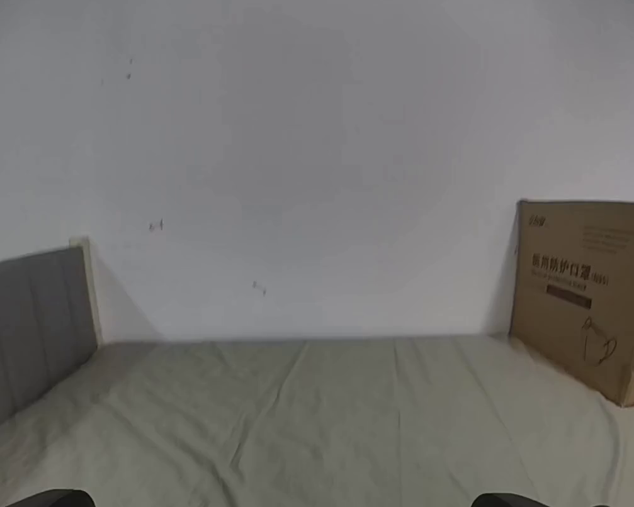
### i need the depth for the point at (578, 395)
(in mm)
About 687 millimeters

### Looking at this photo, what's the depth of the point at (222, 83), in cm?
About 106.8 centimeters

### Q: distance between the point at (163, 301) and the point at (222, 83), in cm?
About 74.7 centimeters

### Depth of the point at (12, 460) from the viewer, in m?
About 0.398 meters

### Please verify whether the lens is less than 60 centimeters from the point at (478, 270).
No

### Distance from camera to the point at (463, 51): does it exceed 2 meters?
No

